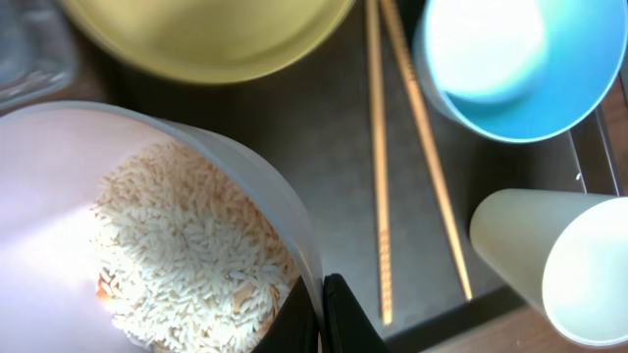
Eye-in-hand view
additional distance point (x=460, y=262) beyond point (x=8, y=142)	15 cm
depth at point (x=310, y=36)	20 cm
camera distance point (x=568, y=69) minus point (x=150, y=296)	8 cm
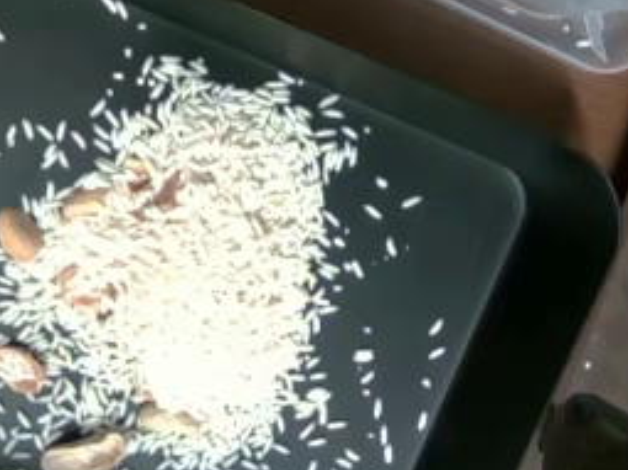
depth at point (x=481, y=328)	29 cm
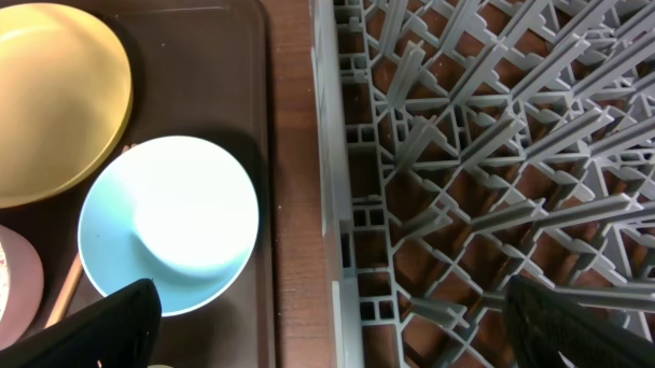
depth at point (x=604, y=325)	7 cm
